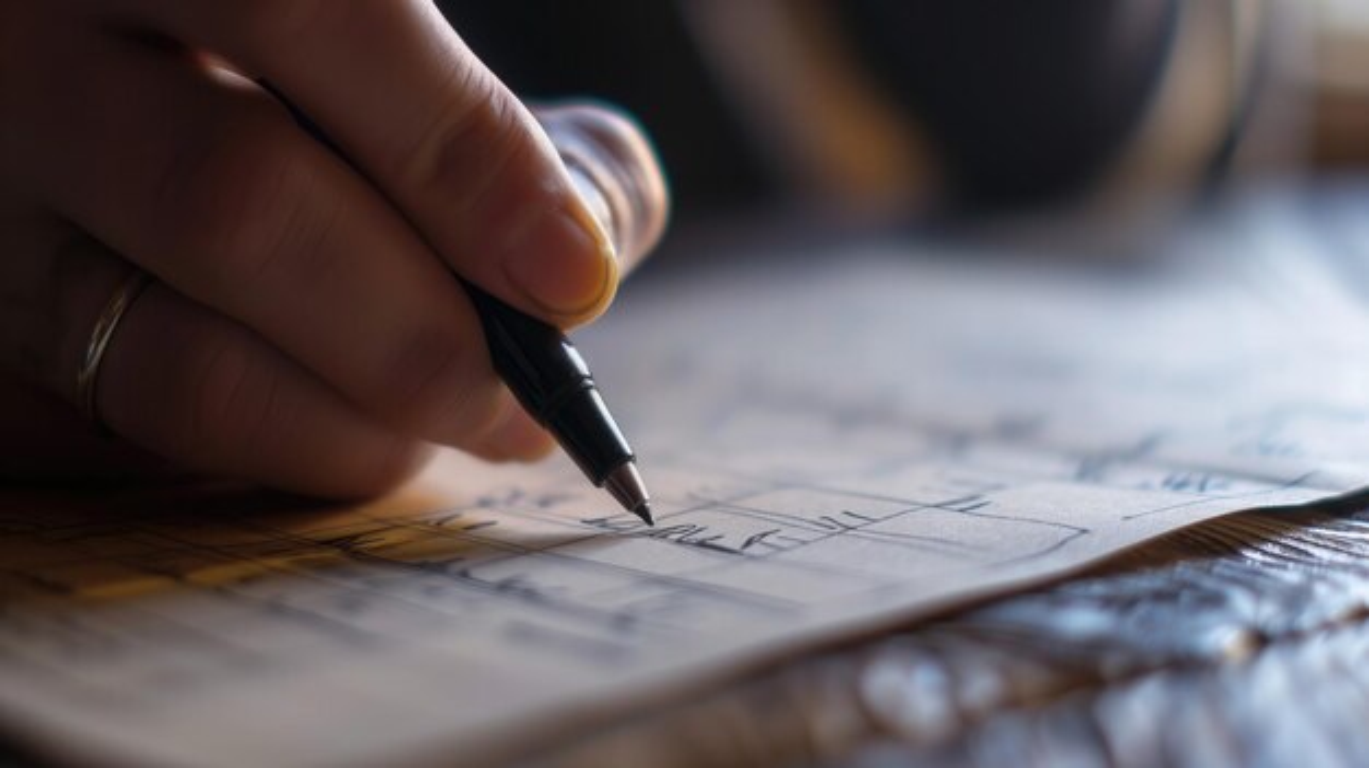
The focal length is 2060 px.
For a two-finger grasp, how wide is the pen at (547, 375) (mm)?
9 mm.
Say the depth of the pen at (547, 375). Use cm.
25.7 cm.
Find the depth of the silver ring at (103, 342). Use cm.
26.8 cm.
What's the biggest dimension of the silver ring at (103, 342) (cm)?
1.9 cm.
